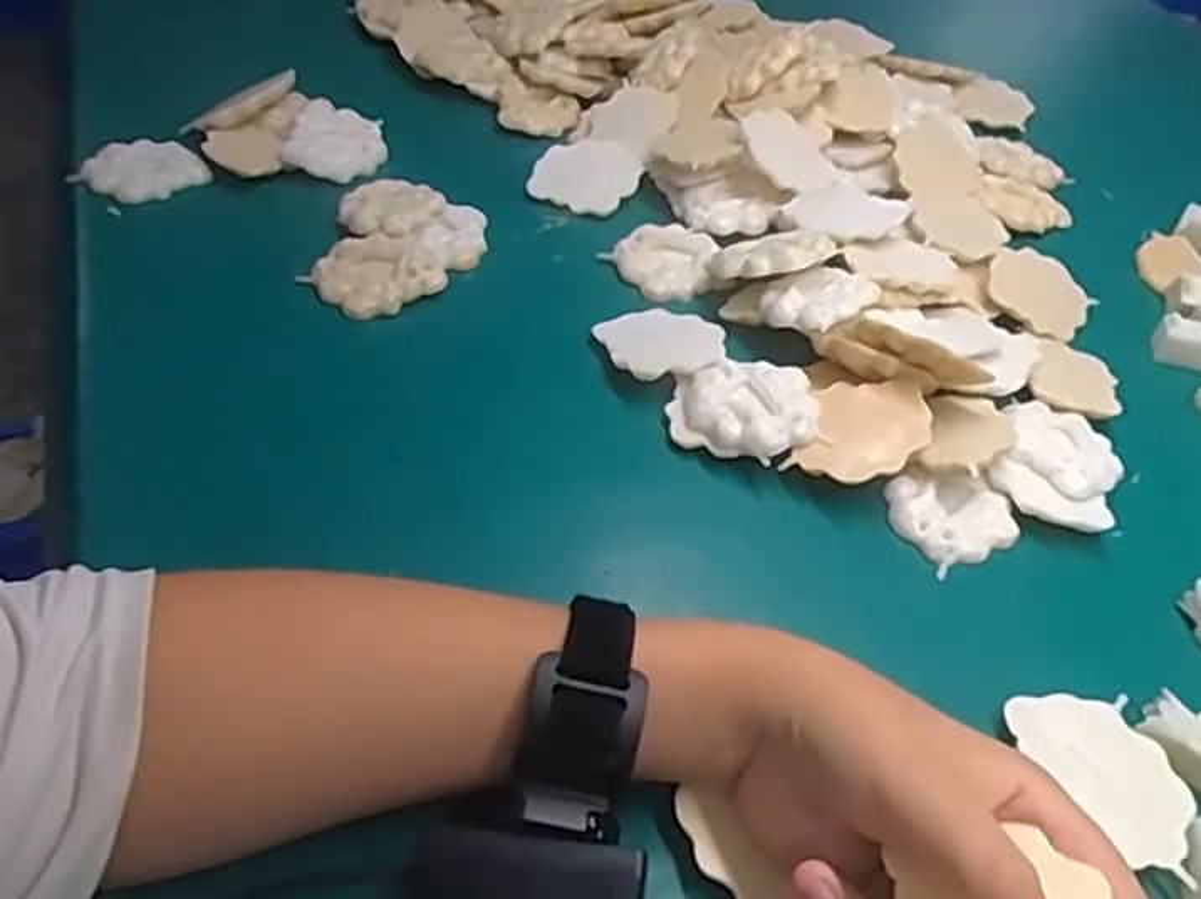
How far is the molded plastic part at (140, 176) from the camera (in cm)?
56.4
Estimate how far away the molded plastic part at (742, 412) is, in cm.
46.4
